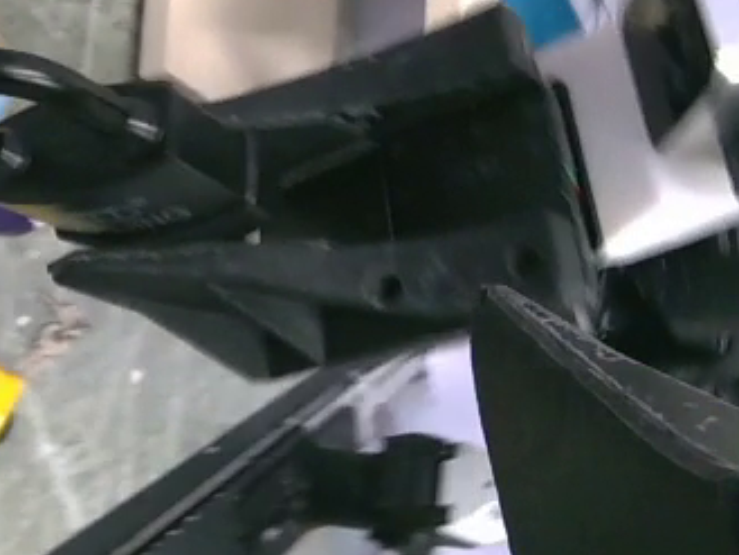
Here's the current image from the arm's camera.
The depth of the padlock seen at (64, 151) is 0.178 metres.
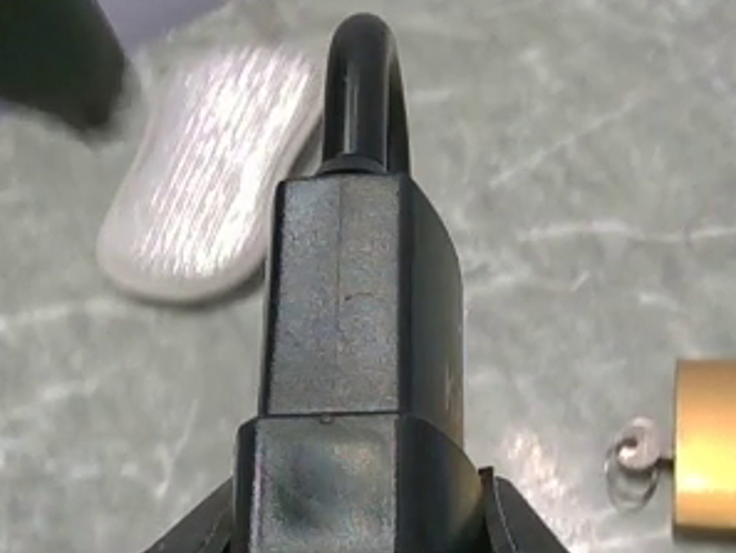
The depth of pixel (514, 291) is 0.417 metres.
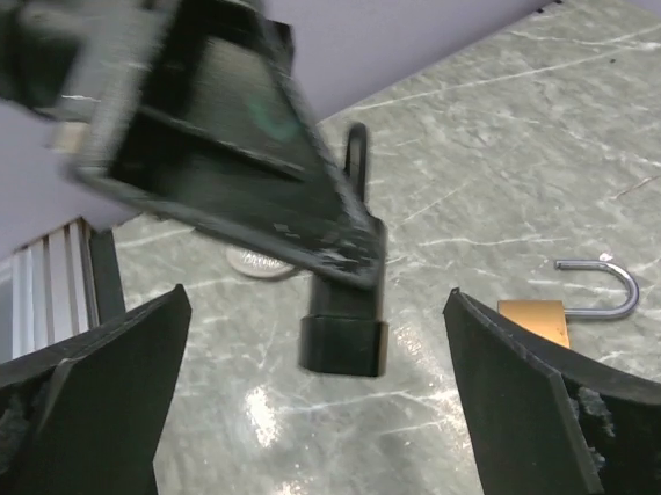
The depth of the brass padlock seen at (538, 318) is 0.363 metres.
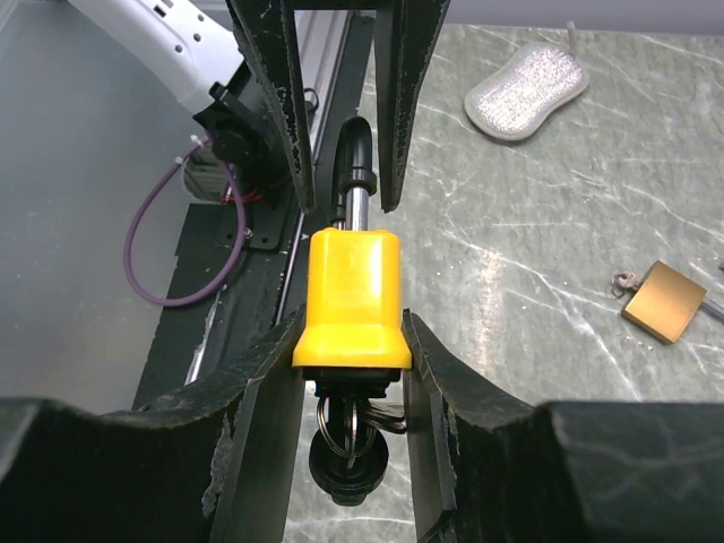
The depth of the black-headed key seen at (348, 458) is 0.114 metres.
